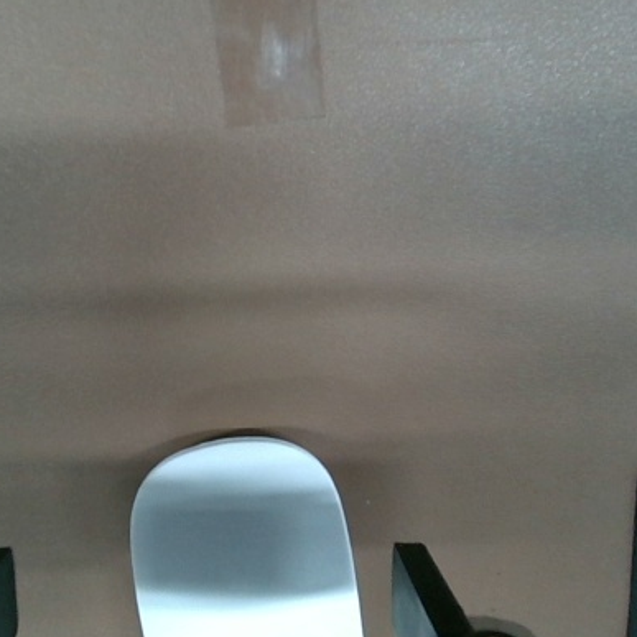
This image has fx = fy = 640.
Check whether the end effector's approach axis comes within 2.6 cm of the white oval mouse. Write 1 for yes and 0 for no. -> 1
